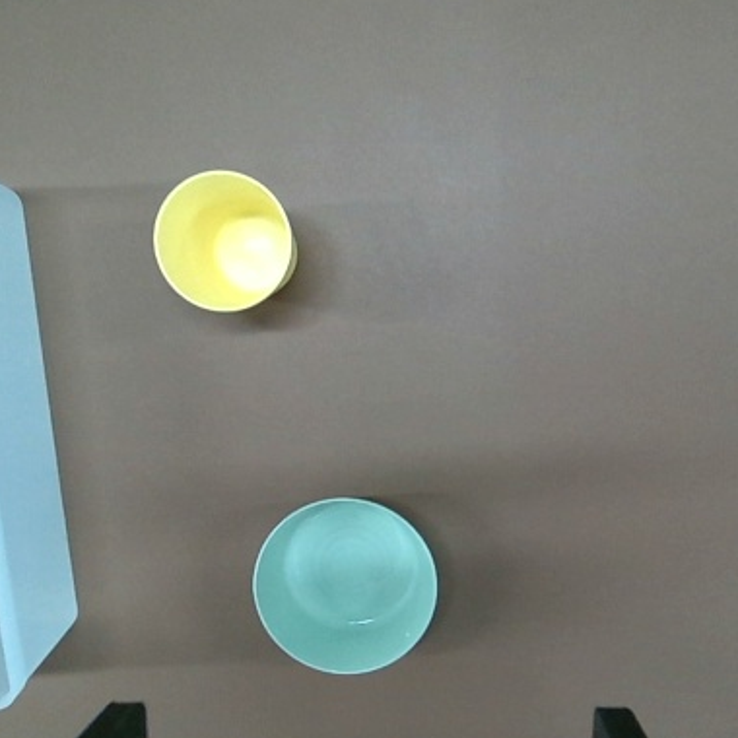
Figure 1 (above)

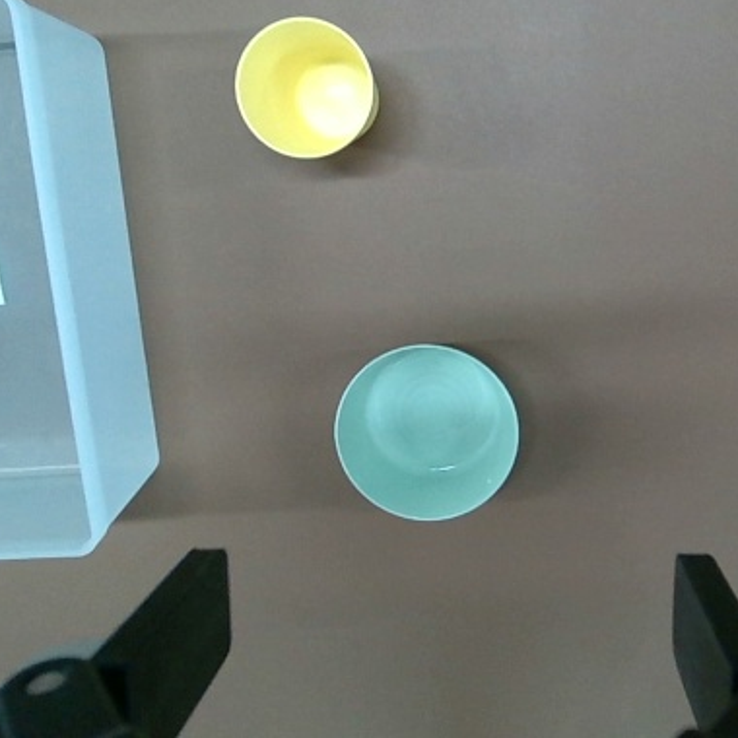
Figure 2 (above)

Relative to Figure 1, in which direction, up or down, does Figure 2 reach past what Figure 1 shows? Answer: down
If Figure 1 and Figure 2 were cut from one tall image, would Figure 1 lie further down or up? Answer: up
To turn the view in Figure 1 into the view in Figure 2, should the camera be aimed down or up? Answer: down
